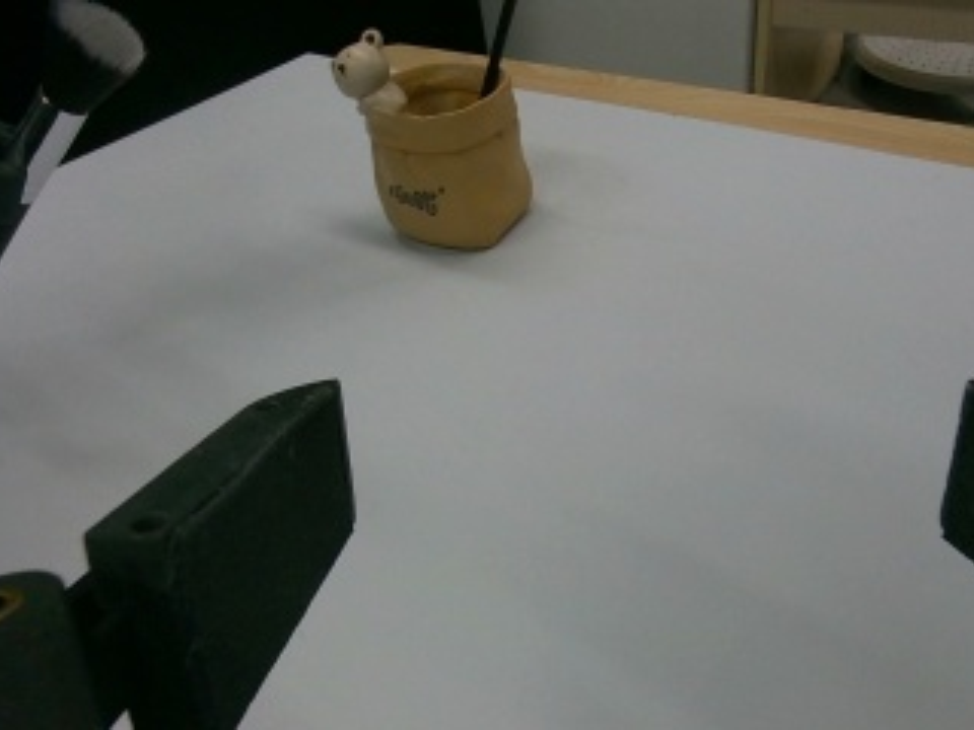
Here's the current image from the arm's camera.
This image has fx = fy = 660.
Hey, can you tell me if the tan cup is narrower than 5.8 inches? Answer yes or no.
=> Yes.
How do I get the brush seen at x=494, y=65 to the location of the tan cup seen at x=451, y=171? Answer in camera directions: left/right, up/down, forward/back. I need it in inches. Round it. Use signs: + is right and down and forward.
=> [-1, 2, 0]
